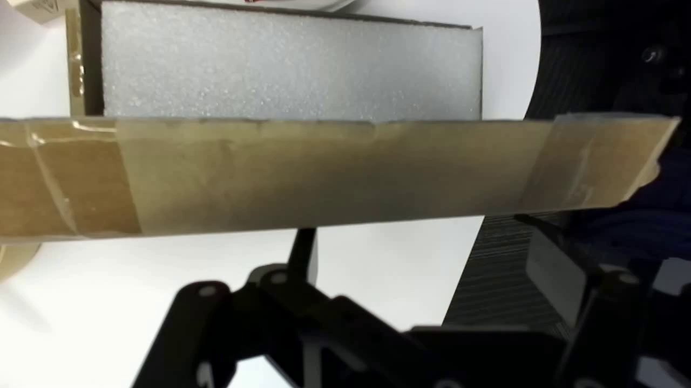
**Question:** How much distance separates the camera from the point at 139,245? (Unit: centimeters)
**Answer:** 28.6 cm

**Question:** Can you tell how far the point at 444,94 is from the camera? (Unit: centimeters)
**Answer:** 26.6 cm

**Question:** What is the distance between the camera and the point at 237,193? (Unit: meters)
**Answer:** 0.127 m

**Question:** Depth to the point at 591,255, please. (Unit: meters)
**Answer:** 1.371 m

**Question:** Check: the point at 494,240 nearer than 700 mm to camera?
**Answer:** nope

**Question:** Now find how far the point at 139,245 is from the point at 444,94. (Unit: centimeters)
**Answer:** 24.0 cm

